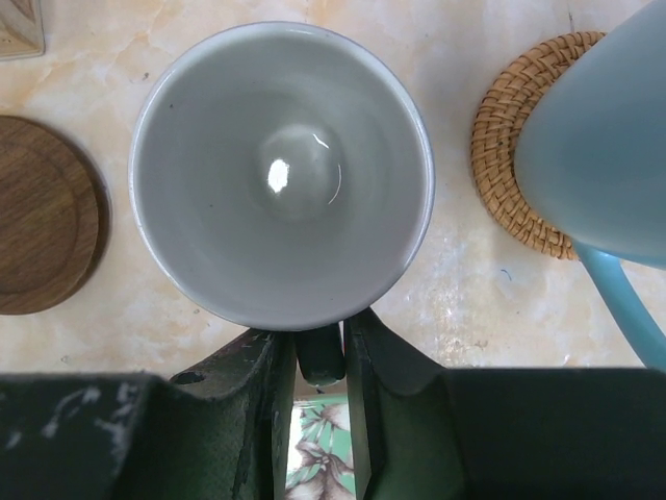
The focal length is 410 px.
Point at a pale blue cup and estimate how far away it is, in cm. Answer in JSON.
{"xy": [590, 151], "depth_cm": 11.6}
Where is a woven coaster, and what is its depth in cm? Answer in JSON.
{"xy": [516, 91], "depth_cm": 17.5}
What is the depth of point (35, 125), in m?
0.179
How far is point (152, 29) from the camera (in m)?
0.181
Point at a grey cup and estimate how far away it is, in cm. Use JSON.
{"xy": [283, 171], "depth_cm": 13.2}
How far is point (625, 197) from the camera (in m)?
0.108
